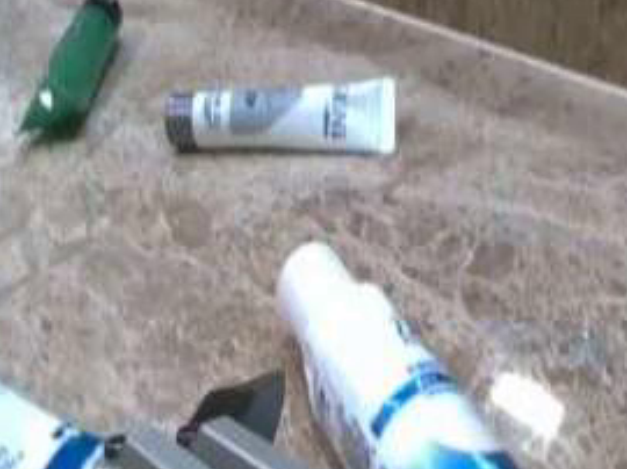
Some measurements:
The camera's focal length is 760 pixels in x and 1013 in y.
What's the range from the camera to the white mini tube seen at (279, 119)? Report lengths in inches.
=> ~14.9in
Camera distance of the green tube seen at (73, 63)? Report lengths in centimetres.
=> ~41.7cm
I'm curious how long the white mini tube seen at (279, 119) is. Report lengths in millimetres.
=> ~115mm
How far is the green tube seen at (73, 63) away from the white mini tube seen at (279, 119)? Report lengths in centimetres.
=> ~13.1cm
